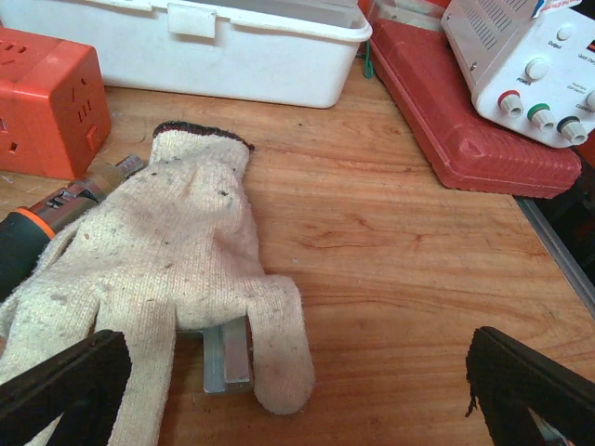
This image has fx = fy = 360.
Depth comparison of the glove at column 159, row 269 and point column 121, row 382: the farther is the glove at column 159, row 269.
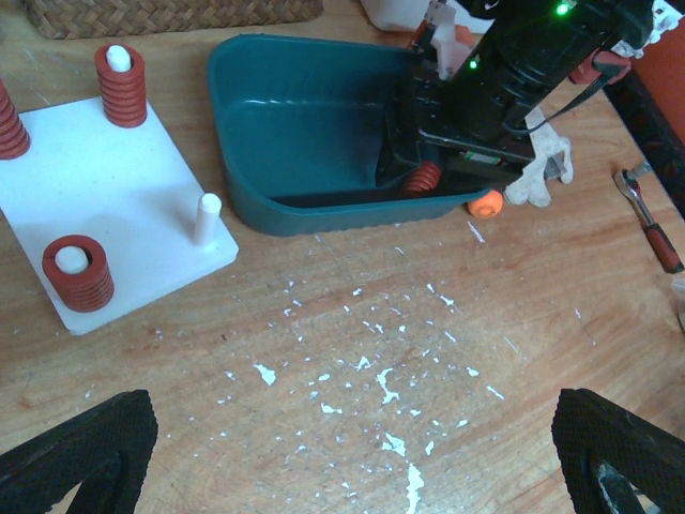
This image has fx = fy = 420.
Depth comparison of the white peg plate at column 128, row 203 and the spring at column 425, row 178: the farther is the spring.
